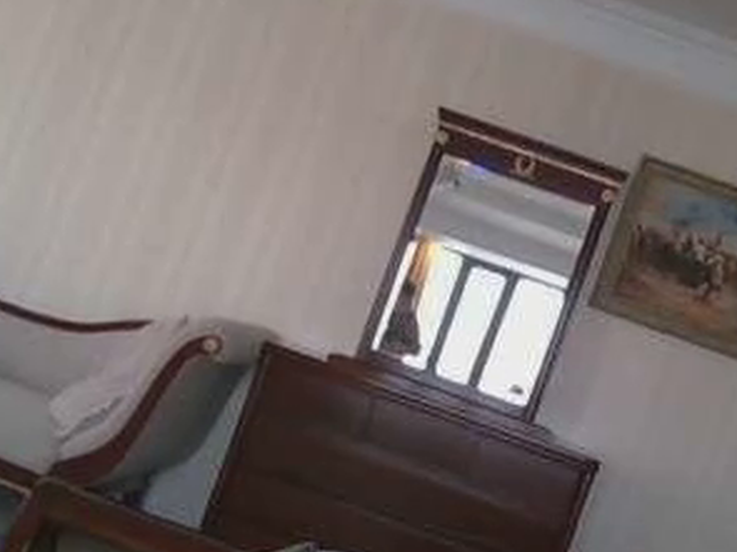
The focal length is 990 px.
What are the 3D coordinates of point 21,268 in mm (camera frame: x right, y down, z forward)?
(-1286, -21, 3880)

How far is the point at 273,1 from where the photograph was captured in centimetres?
386.8

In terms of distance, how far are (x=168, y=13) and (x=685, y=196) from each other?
2.070 metres

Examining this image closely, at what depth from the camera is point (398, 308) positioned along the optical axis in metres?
3.660

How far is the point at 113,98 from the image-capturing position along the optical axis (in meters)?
3.906

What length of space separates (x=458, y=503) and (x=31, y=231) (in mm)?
1936

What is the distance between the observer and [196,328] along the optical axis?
119.92 inches

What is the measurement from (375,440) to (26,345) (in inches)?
54.41

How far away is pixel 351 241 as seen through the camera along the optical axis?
3.735 m

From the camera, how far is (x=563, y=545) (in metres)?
3.081

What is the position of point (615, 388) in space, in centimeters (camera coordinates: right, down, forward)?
(91.6, 41.6, 355.0)

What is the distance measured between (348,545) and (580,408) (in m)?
1.008

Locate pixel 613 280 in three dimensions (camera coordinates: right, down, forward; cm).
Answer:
(91.1, 1.9, 358.7)

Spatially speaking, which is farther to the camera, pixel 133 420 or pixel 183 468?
pixel 183 468

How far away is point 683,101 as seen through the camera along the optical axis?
11.900 ft

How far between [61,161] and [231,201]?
2.177 feet

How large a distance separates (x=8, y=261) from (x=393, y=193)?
146.7 cm

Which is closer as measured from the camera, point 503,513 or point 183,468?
point 503,513

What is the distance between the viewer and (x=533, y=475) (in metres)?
3.118

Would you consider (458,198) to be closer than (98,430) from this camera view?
No

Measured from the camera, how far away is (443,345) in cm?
363.3
